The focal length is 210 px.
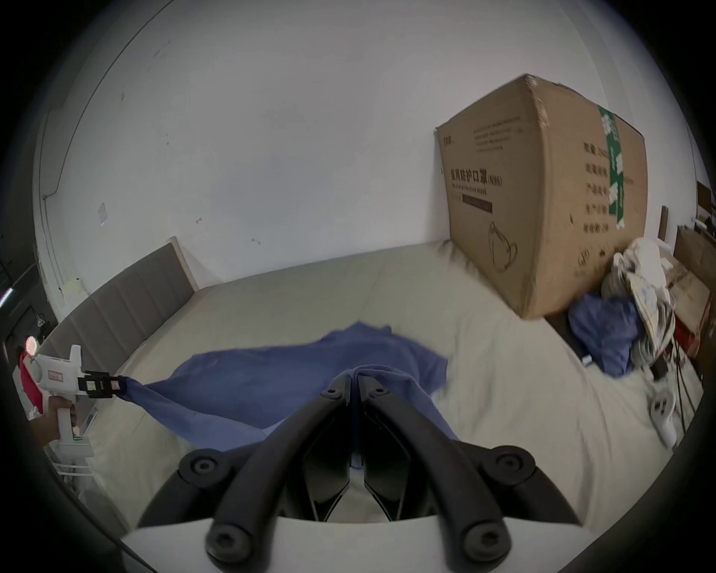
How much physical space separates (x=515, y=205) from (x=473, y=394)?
0.380 meters

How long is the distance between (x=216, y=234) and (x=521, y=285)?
51.82 inches

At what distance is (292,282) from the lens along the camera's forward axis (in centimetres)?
82.8

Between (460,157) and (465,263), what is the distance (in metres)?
0.361

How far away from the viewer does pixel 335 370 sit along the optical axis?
370mm

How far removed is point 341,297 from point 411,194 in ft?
1.797

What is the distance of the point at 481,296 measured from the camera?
492 mm

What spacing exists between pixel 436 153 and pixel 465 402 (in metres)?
0.890

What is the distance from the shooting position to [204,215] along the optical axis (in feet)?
3.015

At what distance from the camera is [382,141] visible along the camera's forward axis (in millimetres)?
734

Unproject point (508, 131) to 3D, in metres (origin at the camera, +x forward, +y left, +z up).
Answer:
(0.275, -0.300, 0.310)

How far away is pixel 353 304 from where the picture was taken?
58.5cm

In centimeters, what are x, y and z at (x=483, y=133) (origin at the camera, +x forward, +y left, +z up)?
(37.2, -30.7, 37.8)

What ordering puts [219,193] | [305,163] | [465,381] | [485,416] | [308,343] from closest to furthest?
[485,416], [465,381], [308,343], [305,163], [219,193]

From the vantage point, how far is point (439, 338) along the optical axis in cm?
40.4

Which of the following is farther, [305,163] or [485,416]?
[305,163]

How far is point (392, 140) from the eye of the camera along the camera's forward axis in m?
0.729

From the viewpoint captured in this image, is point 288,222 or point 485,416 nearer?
point 485,416

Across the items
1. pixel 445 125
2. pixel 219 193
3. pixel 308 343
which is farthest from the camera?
pixel 219 193

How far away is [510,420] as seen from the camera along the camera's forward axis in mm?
216

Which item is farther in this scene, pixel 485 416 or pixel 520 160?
pixel 520 160

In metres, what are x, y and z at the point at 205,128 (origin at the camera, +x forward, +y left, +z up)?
(0.681, 0.772, 0.805)

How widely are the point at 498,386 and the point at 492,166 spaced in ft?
1.560
